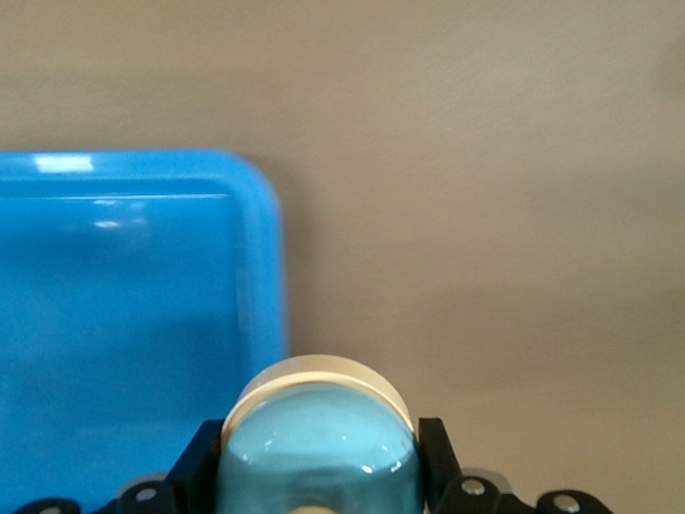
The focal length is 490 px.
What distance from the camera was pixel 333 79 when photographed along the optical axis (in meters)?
0.269

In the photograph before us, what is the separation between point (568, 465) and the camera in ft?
1.051

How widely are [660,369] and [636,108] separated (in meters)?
0.167

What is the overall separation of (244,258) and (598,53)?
230 mm

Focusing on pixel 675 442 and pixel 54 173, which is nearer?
pixel 54 173

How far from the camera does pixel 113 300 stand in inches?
11.16

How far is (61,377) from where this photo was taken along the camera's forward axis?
29.1cm

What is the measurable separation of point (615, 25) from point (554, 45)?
3.6 centimetres

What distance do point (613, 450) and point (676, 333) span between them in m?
0.089

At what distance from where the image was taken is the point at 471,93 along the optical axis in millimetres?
273

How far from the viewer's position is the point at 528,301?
0.974ft

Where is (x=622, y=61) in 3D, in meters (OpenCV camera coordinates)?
(0.159, -0.112, 0.272)

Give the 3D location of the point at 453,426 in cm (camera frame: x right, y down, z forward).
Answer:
(7.2, 11.0, 31.2)

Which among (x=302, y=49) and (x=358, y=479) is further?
(x=302, y=49)

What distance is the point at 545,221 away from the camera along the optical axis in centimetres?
28.8

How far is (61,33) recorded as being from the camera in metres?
0.260

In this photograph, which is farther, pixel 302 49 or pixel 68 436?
pixel 68 436

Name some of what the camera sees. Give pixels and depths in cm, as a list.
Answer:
- light blue domed bell [320, 488]: 11.8 cm
